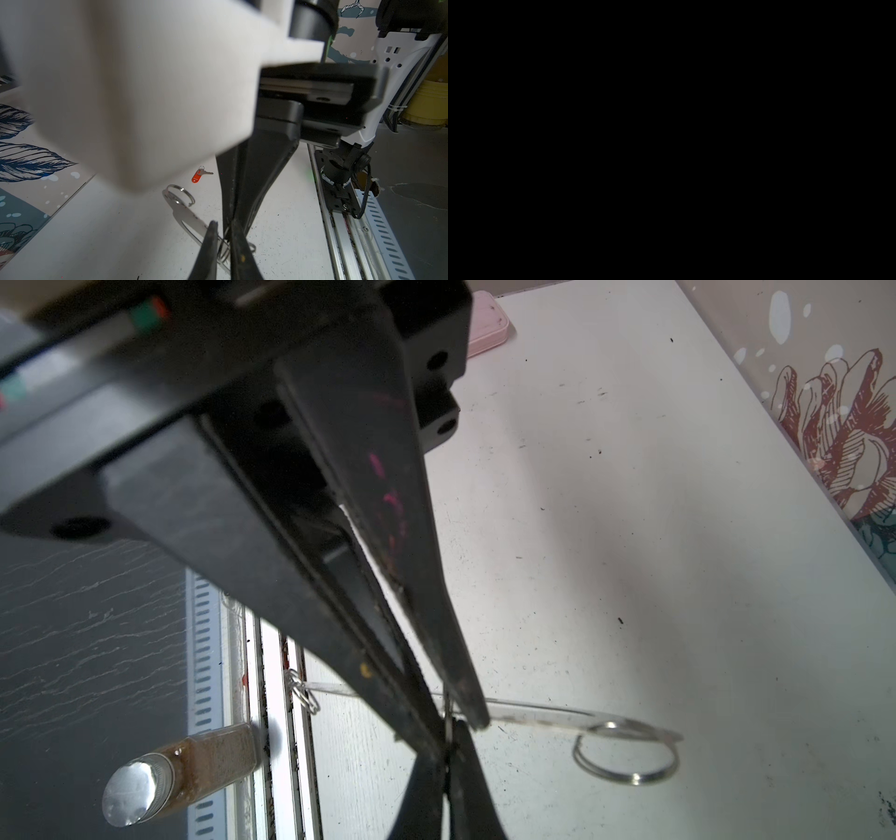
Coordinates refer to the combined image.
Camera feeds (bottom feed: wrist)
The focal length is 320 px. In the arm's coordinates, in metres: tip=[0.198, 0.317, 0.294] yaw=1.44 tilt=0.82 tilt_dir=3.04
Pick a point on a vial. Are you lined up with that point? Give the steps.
Vial: at (159, 775)
Where the gripper would land if lowered straight down: (453, 694)
Offset right in the image ≈ -0.227 m
Offset up in the image ≈ -0.048 m
Image right, in the arm's axes = (cos(yaw), sin(yaw)) = (cos(1.44), sin(1.44)) = (0.130, 0.991)
Image up, in the arm's axes = (-sin(yaw), cos(yaw)) = (-0.991, 0.130)
Move = offset right × image right + offset up × image up = -0.227 × (0.130, 0.991) + (-0.048) × (-0.991, 0.130) = (0.018, -0.231) m
Goal = tip + move = (0.198, 0.317) + (0.018, -0.231) = (0.216, 0.086) m
Length of the move = √(0.018² + (-0.231)²) = 0.232 m
Lined up (within 0.02 m)? 0.232 ≥ 0.02, so no
